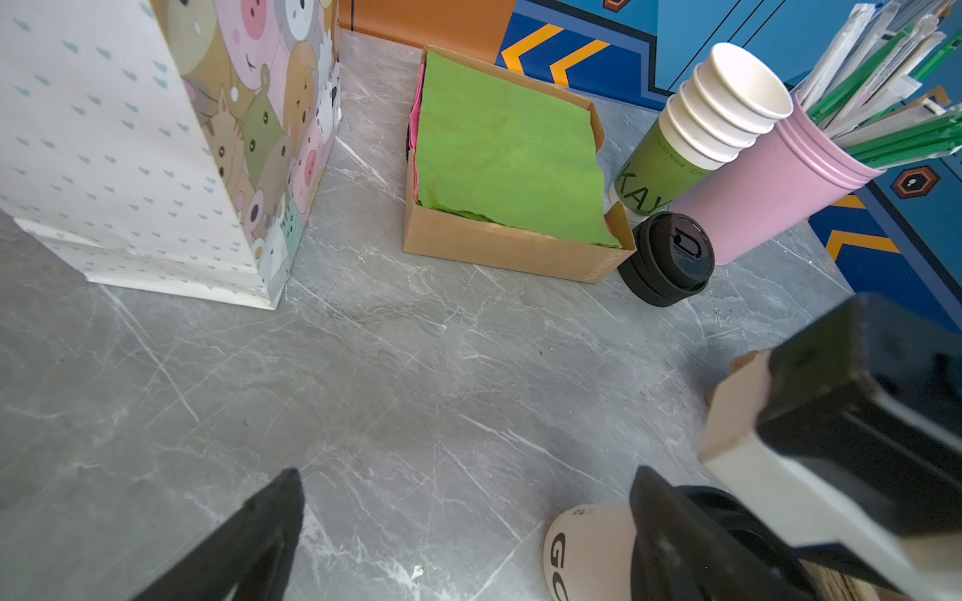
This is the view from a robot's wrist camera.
Question: The shallow cardboard box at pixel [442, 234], left of the hand or right of it?
Answer: left

Question: Is the gripper going to be short of the shallow cardboard box even after moving 80mm in the direction it points?
Answer: yes

Question: Teleop check: in the wrist view, should I jog up or down to line up with the shallow cardboard box, and how far? No need to be exact.
Answer: up: 4mm

